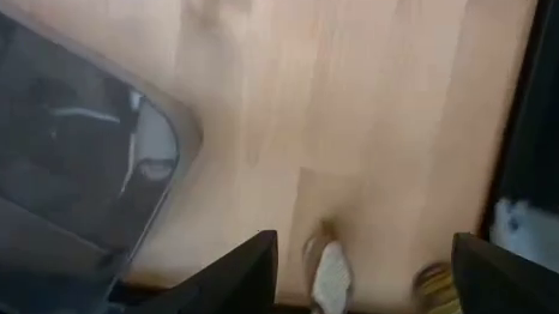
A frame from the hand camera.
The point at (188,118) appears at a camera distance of 278 millimetres.
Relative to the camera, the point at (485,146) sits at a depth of 272 millimetres.
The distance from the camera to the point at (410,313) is 296 millimetres.
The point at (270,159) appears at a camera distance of 281 millimetres.
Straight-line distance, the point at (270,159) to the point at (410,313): 167 millimetres.
